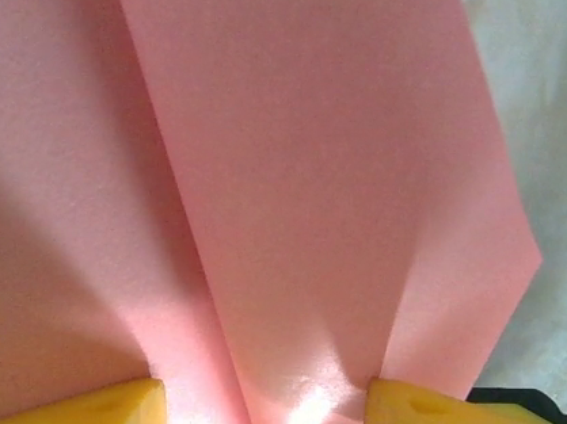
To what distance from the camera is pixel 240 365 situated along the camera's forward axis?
0.319 ft

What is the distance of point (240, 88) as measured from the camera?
0.240 feet

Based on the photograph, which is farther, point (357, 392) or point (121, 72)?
point (357, 392)

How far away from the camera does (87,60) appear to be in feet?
0.196

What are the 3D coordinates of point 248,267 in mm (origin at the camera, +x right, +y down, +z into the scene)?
(-6, 9, 87)

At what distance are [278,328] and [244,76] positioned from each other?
4.4 centimetres

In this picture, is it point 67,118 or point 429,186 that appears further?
point 429,186

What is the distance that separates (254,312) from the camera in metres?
0.091

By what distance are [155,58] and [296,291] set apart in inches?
1.79

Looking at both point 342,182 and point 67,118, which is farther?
point 342,182

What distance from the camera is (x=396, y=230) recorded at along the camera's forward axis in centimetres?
9.4

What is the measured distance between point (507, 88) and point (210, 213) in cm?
8.6

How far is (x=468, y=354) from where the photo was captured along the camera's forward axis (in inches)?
4.69

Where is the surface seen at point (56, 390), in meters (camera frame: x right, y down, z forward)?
(-0.034, 0.026, 0.077)

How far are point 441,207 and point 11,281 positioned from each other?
0.071 m

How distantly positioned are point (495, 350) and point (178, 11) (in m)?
0.186

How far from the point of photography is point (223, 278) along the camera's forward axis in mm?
86

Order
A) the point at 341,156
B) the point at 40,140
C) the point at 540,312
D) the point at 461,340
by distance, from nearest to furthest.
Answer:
the point at 40,140 < the point at 341,156 < the point at 461,340 < the point at 540,312

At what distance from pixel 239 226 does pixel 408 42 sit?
39 mm

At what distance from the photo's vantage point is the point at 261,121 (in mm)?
77

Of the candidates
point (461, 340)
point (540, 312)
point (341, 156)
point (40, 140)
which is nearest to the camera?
point (40, 140)

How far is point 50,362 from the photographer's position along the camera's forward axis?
74 mm

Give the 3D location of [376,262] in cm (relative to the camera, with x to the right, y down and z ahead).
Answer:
(1.6, 0.9, 9.5)
